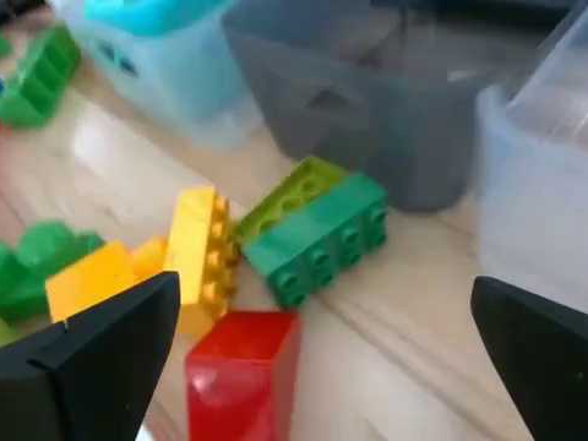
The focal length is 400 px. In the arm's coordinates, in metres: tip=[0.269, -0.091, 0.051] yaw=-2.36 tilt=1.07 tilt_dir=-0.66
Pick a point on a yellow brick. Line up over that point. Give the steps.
Yellow brick: pixel (201, 256)
Spot straight below the gripper: (356, 377)
Error right in the image ≈ -0.059 m
Error up in the image ≈ 0.044 m
Image right, in the arm's axes = (cos(yaw), sin(yaw)) = (cos(-2.36), sin(-2.36)) = (-0.710, -0.704)
Image up, in the arm's axes = (-sin(yaw), cos(yaw)) = (0.704, -0.710)
Move = error right × image right + error up × image up = -0.059 × (-0.710, -0.704) + 0.044 × (0.704, -0.710) = (0.073, 0.010) m
Target = tip + move = (0.269, -0.091) + (0.073, 0.010) = (0.342, -0.081) m
Distance to move = √(0.073² + 0.010²) = 0.074 m
Lined up already (within 0.02 m)? 0.074 ≥ 0.02, so no
